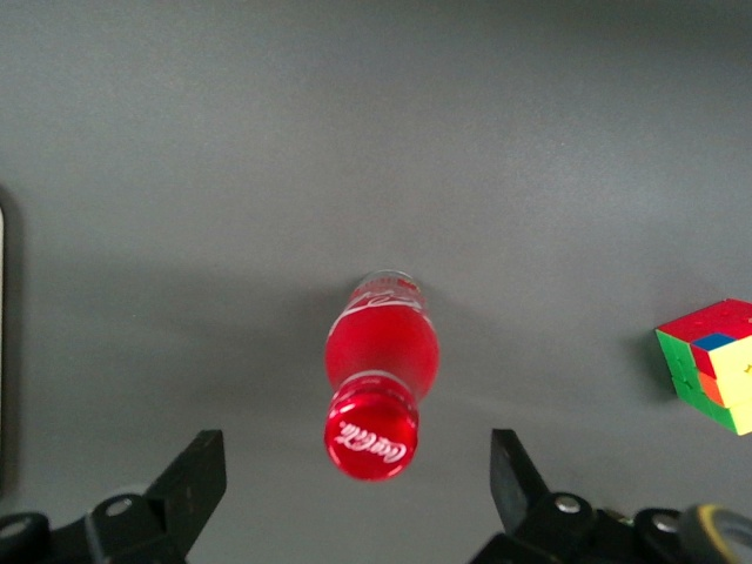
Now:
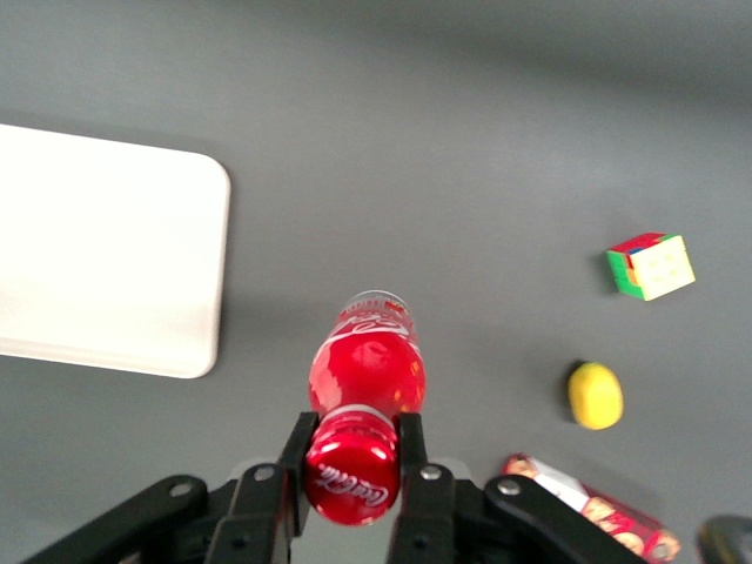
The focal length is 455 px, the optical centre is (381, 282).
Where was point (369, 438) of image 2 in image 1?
moved
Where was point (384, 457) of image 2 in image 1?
moved
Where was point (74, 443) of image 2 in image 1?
out of view
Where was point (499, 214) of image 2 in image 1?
[473, 267]
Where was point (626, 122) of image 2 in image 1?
[691, 110]
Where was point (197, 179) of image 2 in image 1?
out of view
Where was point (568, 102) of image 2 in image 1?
[588, 77]
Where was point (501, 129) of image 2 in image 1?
[473, 124]
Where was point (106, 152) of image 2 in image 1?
out of view
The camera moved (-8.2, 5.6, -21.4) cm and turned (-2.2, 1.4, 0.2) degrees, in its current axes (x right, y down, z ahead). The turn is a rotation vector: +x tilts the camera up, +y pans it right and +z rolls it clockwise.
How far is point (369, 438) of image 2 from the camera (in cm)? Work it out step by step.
In image 1: it moved, so can't triangulate
Depth ≈ 12.2 cm
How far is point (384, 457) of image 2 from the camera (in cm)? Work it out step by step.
In image 1: it moved, so can't triangulate
Depth ≈ 12.0 cm
